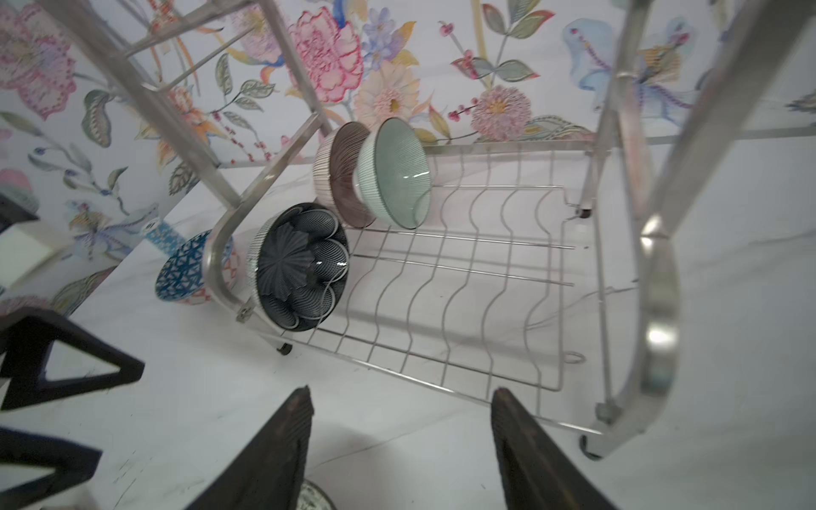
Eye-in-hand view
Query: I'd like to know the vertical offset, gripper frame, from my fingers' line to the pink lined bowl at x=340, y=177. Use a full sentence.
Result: To line the gripper up with the pink lined bowl at x=340, y=177 in its own frame, it must move 0.7 centimeters up.
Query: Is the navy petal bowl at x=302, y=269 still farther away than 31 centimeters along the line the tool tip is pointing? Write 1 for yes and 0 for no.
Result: 0
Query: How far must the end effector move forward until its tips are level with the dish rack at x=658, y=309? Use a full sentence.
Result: Depth-wise, along the approach, the dish rack at x=658, y=309 lies in front of the fingers by 3.7 centimeters.
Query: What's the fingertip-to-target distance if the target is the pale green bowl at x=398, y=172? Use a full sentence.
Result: The separation between the fingertips and the pale green bowl at x=398, y=172 measures 28.6 centimeters.
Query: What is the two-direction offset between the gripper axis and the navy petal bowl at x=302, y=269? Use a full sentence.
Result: The gripper should go 10.1 centimeters to the left and 8.0 centimeters down.
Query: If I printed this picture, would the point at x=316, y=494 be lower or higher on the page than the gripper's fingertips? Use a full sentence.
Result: The point at x=316, y=494 is lower in the picture.
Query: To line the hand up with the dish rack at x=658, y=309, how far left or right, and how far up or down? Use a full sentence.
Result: To face the dish rack at x=658, y=309 head-on, the hand should translate 11.7 centimeters to the right and 0.6 centimeters up.
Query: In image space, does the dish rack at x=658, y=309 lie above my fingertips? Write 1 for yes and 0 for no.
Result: 1.
